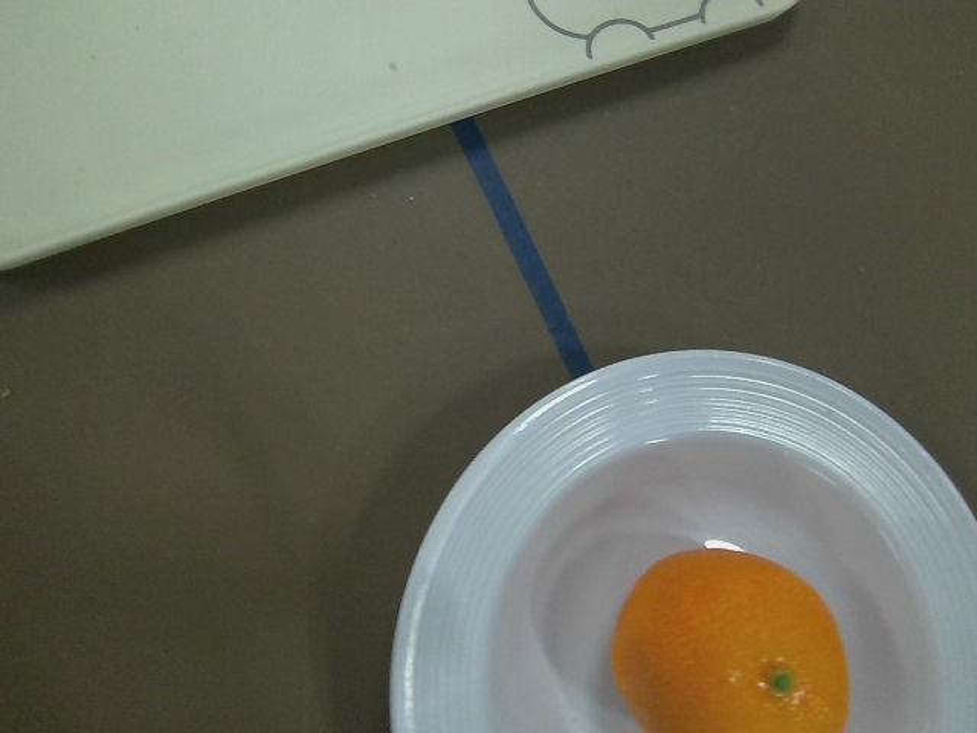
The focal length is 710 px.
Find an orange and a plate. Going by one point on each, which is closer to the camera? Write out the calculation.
Orange: pixel (727, 645), depth ≈ 20.9 cm
Plate: pixel (663, 454), depth ≈ 24.0 cm
Depths: 20.9 < 24.0
Closer: orange
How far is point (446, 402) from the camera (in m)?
0.26
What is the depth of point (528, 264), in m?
0.28
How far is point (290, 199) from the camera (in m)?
0.26
